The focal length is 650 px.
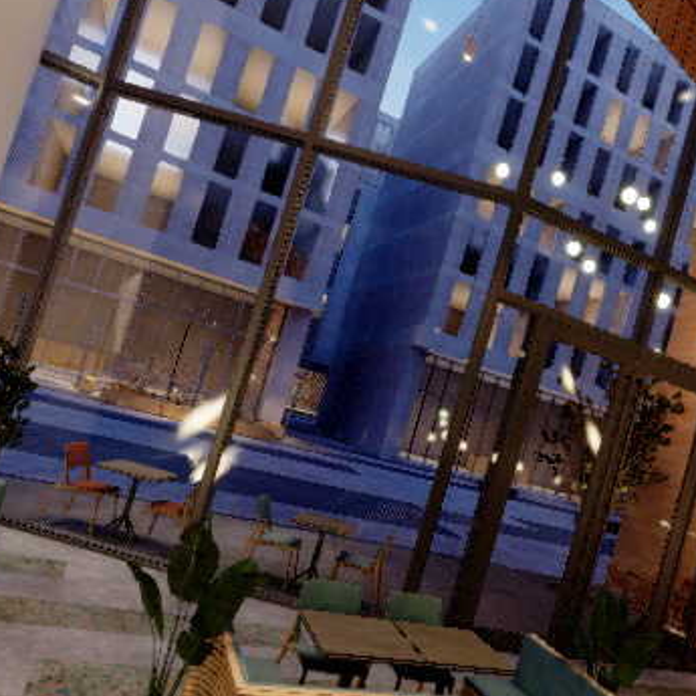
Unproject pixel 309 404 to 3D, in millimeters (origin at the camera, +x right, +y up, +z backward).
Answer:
(-3154, -5622, -63465)

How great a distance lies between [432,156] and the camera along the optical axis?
127 ft

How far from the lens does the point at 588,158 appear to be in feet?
113

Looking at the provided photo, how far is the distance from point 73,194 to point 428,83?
41.3 metres

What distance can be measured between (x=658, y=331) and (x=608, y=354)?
33215mm

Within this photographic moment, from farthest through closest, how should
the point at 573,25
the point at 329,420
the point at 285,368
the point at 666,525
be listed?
the point at 329,420
the point at 285,368
the point at 666,525
the point at 573,25

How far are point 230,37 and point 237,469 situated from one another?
2049cm

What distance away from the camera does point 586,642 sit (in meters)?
4.30

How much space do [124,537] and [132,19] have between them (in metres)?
5.54

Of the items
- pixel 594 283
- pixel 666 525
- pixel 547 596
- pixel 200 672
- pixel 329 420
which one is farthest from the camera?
pixel 329 420

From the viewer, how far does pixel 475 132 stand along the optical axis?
110ft

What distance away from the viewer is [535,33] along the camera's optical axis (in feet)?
124

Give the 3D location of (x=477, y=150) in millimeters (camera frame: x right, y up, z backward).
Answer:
(6763, 9935, -32734)

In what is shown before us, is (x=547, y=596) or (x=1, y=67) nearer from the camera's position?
(x=1, y=67)

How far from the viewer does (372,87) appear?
102 ft

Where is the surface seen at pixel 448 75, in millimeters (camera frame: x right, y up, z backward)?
(6574, 16750, -40636)

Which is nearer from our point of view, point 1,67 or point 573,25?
point 1,67

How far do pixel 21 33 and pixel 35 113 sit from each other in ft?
79.5

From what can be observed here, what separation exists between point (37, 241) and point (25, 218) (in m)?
5.92

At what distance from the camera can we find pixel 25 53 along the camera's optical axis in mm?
6087

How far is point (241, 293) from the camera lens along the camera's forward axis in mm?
33517

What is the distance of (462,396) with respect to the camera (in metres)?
6.37

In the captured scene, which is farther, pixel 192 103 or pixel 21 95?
pixel 192 103
